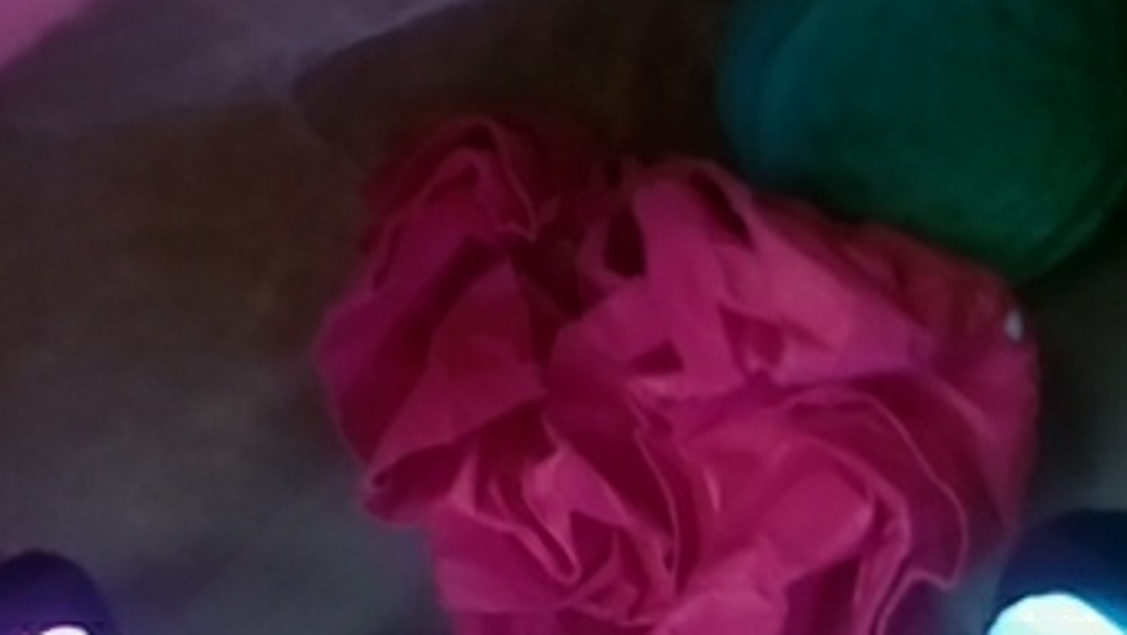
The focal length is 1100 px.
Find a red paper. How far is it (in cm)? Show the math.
Pixel: (683, 420)
Endpoints: (328, 380), (907, 596)
Apparent size = sqrt((907 - 328)^2 + (596 - 380)^2) = 618 px
Physical size ≈ 4.6 cm
Distance from the camera = focal length * physical size / apparent size = 1100 * 4.6 / 618 = 8.2 cm
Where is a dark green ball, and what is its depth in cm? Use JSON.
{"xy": [942, 41], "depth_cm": 8.7}
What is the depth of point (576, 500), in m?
0.082
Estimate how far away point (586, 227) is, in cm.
8.9
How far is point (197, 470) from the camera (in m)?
0.130
